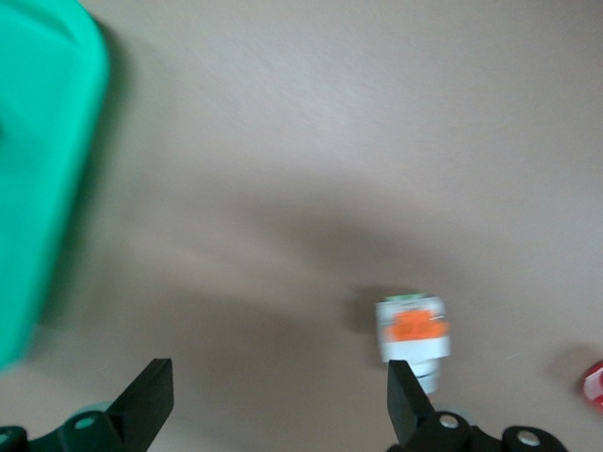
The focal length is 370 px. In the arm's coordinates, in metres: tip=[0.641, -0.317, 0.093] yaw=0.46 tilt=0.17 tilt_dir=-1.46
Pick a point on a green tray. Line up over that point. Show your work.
Green tray: at (53, 61)
Going straight down, the gripper lands at: (298, 280)
Offset right in the image ≈ -0.158 m
Offset up in the image ≈ 0.153 m
Image right, in the arm's axes = (cos(yaw), sin(yaw)) = (cos(0.46), sin(0.46)) = (0.896, 0.444)
Image up, in the arm's axes = (-sin(yaw), cos(yaw)) = (-0.444, 0.896)
Move = offset right · image right + offset up · image up = -0.158 · (0.896, 0.444) + 0.153 · (-0.444, 0.896) = (-0.210, 0.067) m
Target = tip + move = (0.641, -0.317) + (-0.210, 0.067) = (0.431, -0.250) m
Length of the move = √((-0.210)² + 0.067²) = 0.220 m
Lined up before the move (within 0.02 m)? 0.220 ≥ 0.02, so no
